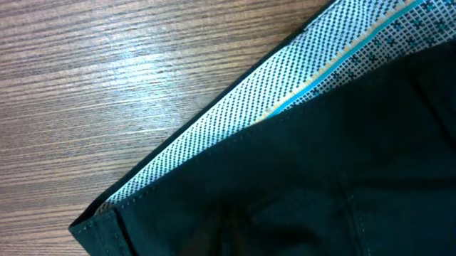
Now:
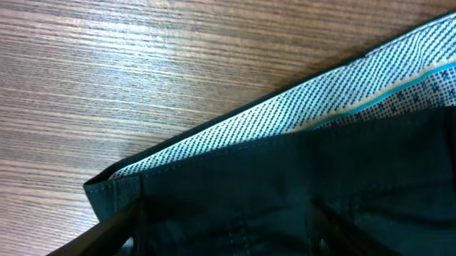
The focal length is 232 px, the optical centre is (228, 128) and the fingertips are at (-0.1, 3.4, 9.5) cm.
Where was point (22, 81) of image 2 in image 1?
[11, 140]
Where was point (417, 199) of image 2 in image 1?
[409, 161]
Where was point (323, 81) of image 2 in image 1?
[269, 67]
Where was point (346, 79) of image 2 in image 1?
[291, 58]
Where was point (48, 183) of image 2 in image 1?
[56, 223]
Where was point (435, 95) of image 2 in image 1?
[394, 49]
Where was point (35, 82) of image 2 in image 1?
[22, 139]
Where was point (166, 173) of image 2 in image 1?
[141, 199]
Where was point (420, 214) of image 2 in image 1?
[417, 177]
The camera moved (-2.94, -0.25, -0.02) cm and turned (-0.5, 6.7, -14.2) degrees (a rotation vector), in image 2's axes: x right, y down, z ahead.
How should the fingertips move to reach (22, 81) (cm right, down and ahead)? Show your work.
Match in image 1: (11, 140)
Lens distortion: small
Without the rotation = (11, 140) rotated by (0.5, -6.7, 14.2) degrees = (-42, 75)
Shift in x = -42 - 22 = -64 px
Pixels from centre = -42 - 228 = -270 px
Depth = (focal length · move right - pixels from centre · move ahead) / shift = (232 · (-2.94) - (-270) · (-0.02)) / (-64) = (-682.08 - 5.4) / (-64) = -687.48 / (-64) = 10.7 cm
Right of the camera ≈ -9.7 cm
Down from the camera ≈ -2.2 cm
From the fingertips = (right, down, depth) - fingertips = (-9.7, -2.2, 10.7) - (-0.1, 3.4, 9.5) = (-9.6, -5.6, 1.2) cm
Would closing now pinch that exact spot? no
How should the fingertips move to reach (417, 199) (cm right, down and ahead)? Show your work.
Match in image 1: (409, 161)
Lens distortion: small
Without the rotation = (409, 161) rotated by (0.5, -6.7, 14.2) degrees = (357, 193)
Shift in x = 357 - 417 = -60 px
Pixels from centre = 357 - 228 = 129 px
Depth = (focal length · move right - pixels from centre · move ahead) / shift = (232 · (-2.94) - 129 · (-0.02)) / (-60) = (-682.08 - (-2.58)) / (-60) = -679.5 / (-60) = 11.3 cm
Right of the camera = (x - centre x) · depth / focal length = (417 - 228) · 11.3 / 232 = 9.2 cm
Down from the camera = (y - centre y) · depth / focal length = (199 - 128) · 11.3 / 232 = 3.5 cm
From the fingertips = (right, down, depth) - fingertips = (9.2, 3.5, 11.3) - (-0.1, 3.4, 9.5) = (9.3, 0.1, 1.8) cm
Would closing now pinch that exact spot? no
